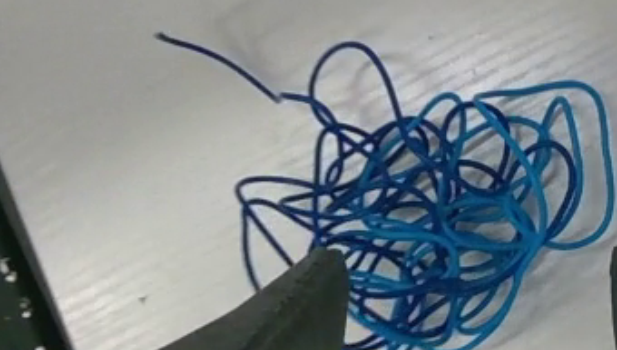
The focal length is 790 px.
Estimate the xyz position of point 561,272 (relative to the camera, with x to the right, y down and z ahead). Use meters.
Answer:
(0.071, 0.028, 0.212)

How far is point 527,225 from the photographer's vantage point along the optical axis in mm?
210

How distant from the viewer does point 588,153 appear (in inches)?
8.20

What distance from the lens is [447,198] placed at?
8.48 inches

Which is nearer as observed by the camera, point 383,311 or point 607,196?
point 607,196

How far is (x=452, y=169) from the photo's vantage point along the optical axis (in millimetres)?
216

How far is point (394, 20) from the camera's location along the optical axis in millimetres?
235

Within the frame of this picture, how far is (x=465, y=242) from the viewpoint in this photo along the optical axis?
0.213m

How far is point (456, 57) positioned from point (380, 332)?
0.269 feet

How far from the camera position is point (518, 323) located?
0.218 metres

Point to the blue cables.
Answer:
(443, 198)

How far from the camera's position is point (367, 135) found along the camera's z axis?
0.236 m

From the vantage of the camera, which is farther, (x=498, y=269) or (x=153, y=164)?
(x=153, y=164)

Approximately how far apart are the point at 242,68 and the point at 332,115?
0.035m

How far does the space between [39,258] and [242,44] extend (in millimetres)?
105

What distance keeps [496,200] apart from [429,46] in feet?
0.169

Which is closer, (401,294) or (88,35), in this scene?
(401,294)

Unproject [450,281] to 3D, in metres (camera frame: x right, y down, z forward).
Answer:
(0.039, 0.030, 0.213)
